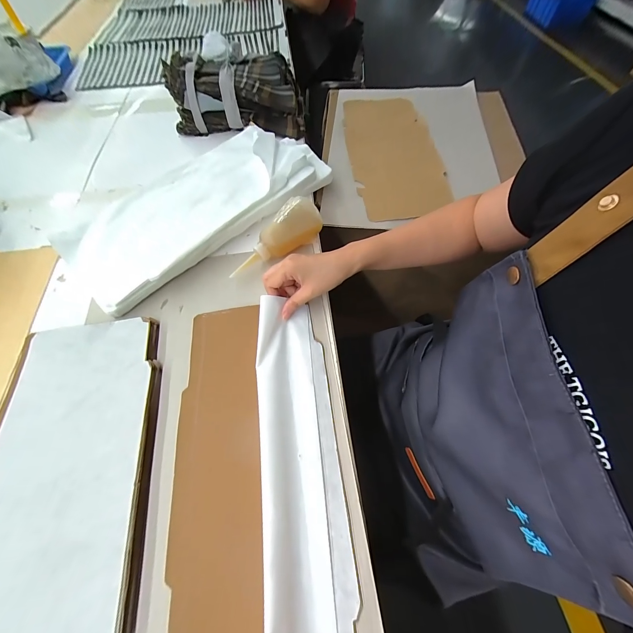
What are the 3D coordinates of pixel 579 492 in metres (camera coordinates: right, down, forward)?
(0.166, 0.111, 0.177)

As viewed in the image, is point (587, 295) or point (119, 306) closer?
point (587, 295)

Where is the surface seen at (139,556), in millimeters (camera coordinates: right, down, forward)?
(-184, 250, 292)

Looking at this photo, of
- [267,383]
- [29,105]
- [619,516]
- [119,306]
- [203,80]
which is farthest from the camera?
[29,105]

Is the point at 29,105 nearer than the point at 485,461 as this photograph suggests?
No

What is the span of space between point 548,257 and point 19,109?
1139mm

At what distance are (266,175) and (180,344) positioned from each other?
316 mm

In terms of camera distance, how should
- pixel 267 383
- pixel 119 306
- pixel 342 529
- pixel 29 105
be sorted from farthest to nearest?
pixel 29 105 → pixel 119 306 → pixel 267 383 → pixel 342 529

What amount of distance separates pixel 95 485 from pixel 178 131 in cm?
68.7

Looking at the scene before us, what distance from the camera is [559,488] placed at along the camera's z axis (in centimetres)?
18.4

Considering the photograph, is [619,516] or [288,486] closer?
[619,516]

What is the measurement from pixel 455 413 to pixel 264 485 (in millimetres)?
218

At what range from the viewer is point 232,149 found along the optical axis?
0.53 metres

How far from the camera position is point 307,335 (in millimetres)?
403

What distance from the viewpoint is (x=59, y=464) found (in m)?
0.32

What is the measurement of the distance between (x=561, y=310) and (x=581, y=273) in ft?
0.09

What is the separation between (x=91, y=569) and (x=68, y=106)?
99.3cm

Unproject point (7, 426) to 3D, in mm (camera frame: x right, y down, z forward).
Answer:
(-376, 133, 341)

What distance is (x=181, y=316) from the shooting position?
1.413 ft

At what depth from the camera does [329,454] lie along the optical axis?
1.090 ft

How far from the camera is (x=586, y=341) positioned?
0.19 metres

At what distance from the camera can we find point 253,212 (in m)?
0.48

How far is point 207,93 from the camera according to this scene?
0.57 meters
